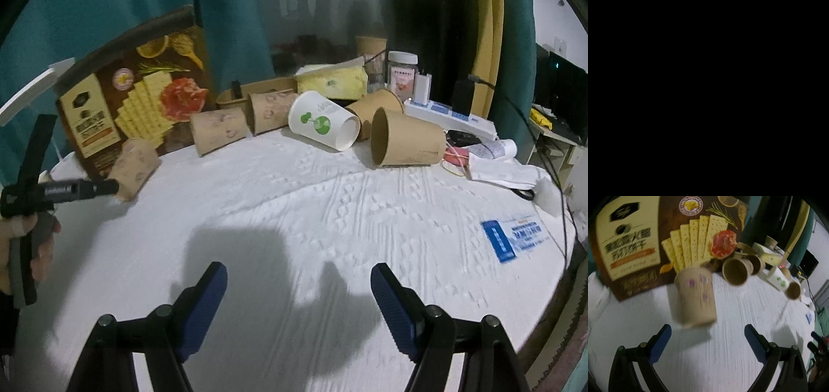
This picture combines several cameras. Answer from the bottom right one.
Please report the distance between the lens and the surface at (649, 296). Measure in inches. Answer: ~6.9 inches
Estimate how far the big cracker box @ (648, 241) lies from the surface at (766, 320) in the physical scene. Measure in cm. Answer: ~29.3 centimeters
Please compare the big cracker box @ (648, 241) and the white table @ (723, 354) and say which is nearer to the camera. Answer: the big cracker box
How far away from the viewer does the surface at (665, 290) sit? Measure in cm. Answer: ~19.3 centimeters
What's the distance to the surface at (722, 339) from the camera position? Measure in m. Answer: ~0.152 meters
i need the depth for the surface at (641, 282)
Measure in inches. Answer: ~6.1 inches
